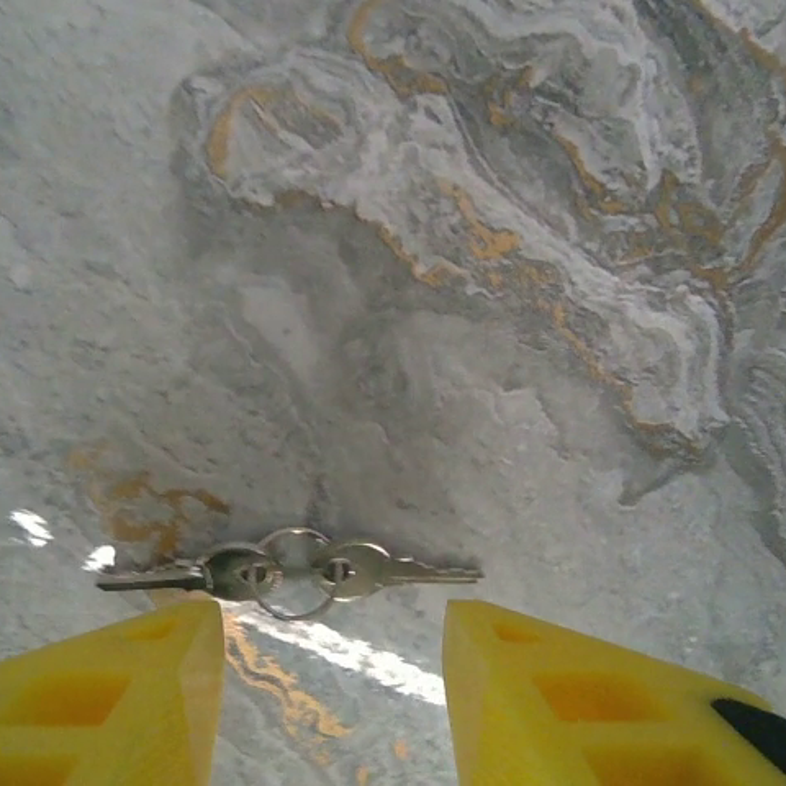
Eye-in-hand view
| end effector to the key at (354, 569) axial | 1.9 cm |
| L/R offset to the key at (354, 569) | right: 0.4 cm |
